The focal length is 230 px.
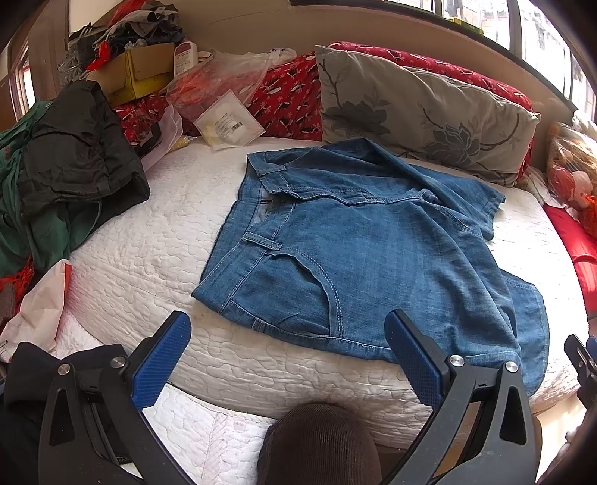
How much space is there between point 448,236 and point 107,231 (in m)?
0.595

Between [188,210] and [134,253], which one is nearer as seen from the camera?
[134,253]

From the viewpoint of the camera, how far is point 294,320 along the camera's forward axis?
223 millimetres

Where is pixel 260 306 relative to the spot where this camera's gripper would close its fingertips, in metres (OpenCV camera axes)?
(-0.029, 0.031, 0.106)

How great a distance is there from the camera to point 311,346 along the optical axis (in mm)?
224

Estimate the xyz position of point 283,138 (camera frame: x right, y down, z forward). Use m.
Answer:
(-0.015, -0.327, 0.654)

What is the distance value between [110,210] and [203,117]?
0.406m

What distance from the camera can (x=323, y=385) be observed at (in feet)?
0.706

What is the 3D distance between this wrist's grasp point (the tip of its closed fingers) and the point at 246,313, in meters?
0.120

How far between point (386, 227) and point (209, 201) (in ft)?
0.961

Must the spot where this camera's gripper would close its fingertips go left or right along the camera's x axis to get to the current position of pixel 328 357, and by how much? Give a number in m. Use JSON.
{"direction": "right", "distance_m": 0.043}

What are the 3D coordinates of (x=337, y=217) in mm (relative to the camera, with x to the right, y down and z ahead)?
(69, -38, 317)

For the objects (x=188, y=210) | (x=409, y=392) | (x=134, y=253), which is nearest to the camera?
(x=409, y=392)

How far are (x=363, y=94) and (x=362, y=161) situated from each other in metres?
0.180

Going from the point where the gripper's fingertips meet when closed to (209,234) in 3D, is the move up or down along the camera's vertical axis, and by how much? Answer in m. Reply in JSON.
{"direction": "up", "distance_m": 0.050}

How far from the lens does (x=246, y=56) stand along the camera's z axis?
57.9 centimetres

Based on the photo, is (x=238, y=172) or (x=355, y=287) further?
(x=238, y=172)

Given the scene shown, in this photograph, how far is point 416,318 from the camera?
8.70 inches

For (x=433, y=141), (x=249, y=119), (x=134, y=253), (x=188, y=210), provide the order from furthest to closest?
(x=249, y=119), (x=433, y=141), (x=188, y=210), (x=134, y=253)

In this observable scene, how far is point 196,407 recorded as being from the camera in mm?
215

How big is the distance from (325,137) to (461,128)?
1.188ft

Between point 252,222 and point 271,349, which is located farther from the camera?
point 252,222

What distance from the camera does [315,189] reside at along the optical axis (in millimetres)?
365

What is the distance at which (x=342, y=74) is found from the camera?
399mm

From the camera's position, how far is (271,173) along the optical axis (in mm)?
419

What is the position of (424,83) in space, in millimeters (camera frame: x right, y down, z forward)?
(308, -366, 358)

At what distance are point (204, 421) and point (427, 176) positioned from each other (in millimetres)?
513
